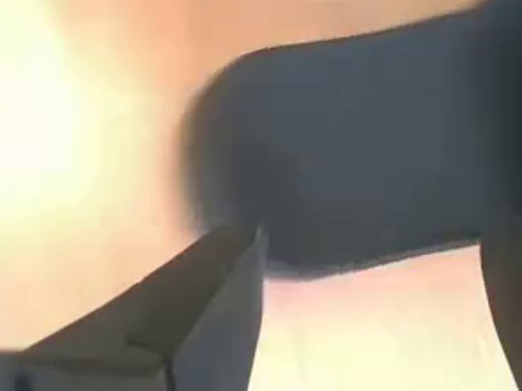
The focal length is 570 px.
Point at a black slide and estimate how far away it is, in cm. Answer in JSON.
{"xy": [379, 138], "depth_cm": 21.1}
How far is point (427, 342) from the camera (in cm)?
20.6
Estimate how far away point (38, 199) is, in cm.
16.1
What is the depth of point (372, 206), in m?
0.20
